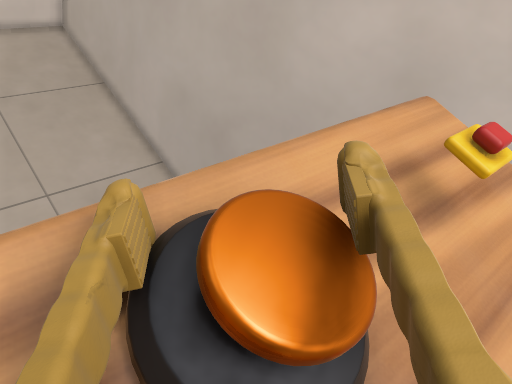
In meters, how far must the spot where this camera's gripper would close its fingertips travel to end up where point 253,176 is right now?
0.07

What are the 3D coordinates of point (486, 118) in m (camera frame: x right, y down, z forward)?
(0.312, -0.099, 0.551)

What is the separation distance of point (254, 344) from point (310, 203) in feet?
0.21

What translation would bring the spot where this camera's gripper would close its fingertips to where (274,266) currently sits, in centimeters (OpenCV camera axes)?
(1.2, 2.5, -3.3)

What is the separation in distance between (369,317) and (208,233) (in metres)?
0.06

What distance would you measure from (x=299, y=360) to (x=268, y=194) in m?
0.06

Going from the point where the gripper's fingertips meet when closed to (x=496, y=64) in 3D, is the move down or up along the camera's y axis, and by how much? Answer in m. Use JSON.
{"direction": "up", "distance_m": 0.165}

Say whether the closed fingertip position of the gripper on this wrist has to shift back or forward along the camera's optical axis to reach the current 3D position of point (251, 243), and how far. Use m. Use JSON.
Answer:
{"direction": "back", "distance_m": 0.030}

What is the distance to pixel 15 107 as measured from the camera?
1226mm

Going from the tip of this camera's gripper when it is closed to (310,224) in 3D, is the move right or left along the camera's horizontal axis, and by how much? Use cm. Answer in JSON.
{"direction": "right", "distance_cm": 2.7}

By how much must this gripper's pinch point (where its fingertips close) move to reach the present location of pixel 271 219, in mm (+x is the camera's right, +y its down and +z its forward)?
(12, 9, -19)

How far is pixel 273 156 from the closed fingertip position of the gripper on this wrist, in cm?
8.8

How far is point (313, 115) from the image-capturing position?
773 mm

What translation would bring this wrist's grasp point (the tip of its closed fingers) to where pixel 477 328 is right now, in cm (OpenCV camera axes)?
(12.8, 7.4, 4.8)

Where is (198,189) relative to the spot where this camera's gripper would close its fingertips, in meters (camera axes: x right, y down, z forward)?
(-0.026, -0.003, 0.045)

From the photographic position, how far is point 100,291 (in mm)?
124

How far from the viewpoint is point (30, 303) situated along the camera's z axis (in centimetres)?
15.6

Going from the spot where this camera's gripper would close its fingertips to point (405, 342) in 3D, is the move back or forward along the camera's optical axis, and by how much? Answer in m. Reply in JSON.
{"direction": "forward", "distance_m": 0.026}

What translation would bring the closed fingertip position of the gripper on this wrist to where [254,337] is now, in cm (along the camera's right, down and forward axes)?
(0.5, 4.3, -5.1)

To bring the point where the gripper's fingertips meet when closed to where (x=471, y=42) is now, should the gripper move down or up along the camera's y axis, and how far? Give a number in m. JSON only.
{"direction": "up", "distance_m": 0.199}
